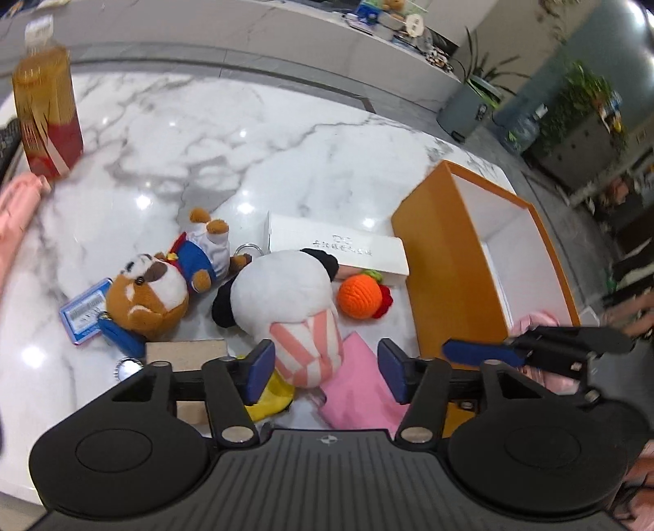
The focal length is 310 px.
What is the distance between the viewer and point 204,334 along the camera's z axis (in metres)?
0.235

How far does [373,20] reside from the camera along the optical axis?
1278 mm

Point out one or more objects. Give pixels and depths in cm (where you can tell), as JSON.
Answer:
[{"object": "marble table", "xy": [204, 143], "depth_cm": 32.7}, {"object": "bottle cap", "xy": [128, 367]}, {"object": "brown dog plush", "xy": [155, 294], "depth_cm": 17.9}, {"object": "beige block", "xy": [186, 351], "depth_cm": 18.2}, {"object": "white plush", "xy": [286, 294], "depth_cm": 19.9}, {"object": "pink cloth", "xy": [359, 392], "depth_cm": 24.4}]

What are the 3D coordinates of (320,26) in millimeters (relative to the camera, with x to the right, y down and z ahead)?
(-37, -1234, 1160)

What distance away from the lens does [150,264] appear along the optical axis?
7.42 inches

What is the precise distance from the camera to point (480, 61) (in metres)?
1.483

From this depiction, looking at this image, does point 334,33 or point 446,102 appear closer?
point 334,33

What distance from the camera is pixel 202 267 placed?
0.701 feet

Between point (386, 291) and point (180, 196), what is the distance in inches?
9.06

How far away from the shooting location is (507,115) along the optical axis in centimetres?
204.8

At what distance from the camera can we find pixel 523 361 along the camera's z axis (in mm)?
158

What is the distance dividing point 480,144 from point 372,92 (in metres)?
0.927

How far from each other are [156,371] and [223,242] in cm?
16.0

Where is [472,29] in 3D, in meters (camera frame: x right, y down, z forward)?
(0.940, -1.584, 1.336)

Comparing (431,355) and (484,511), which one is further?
(431,355)

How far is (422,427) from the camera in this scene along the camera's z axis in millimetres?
61

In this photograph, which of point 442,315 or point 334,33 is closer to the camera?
point 442,315

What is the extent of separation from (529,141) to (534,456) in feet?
9.329
